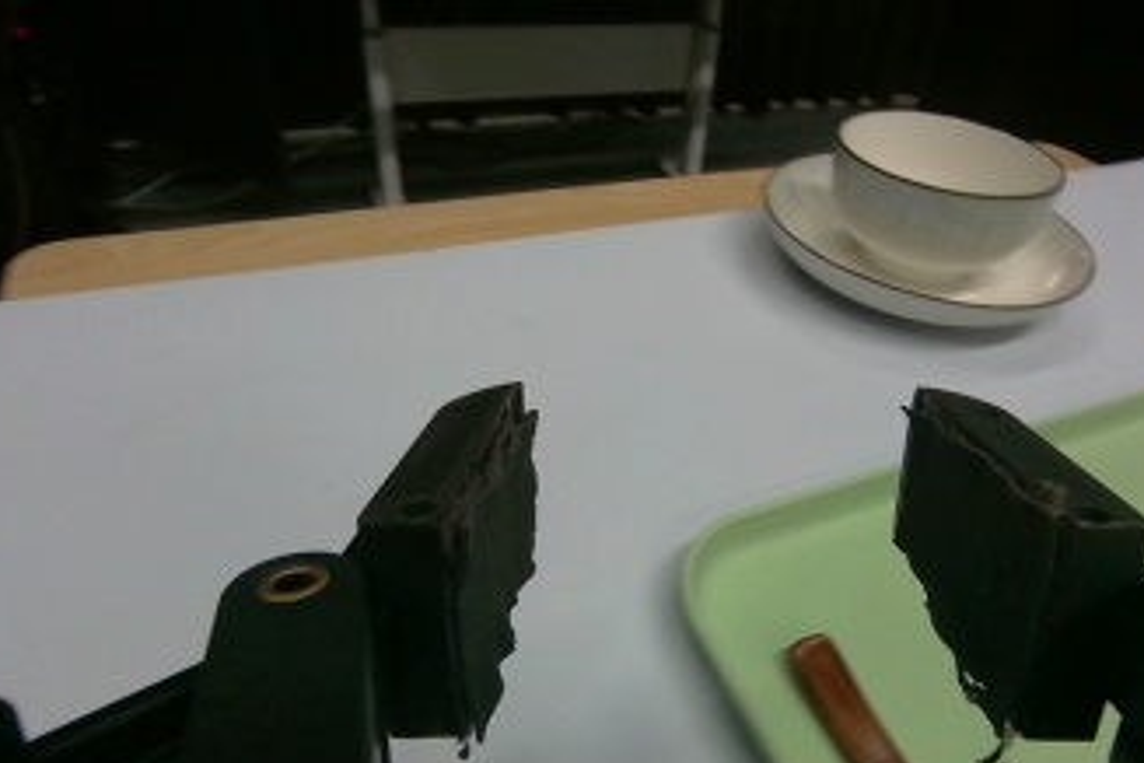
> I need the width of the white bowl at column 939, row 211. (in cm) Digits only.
10.4
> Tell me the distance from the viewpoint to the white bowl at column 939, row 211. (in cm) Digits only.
35.6
